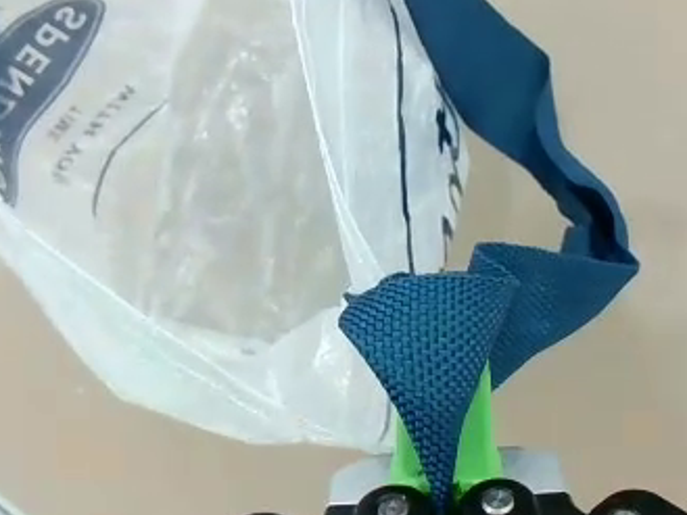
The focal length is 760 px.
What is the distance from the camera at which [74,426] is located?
501 millimetres

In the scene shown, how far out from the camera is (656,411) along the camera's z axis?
0.37m

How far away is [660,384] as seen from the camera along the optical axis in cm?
37.2

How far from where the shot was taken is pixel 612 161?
0.39 meters

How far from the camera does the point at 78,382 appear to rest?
0.50 meters

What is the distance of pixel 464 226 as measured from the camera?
1.367ft

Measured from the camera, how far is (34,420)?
20.27 inches

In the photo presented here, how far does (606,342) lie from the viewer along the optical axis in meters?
0.38
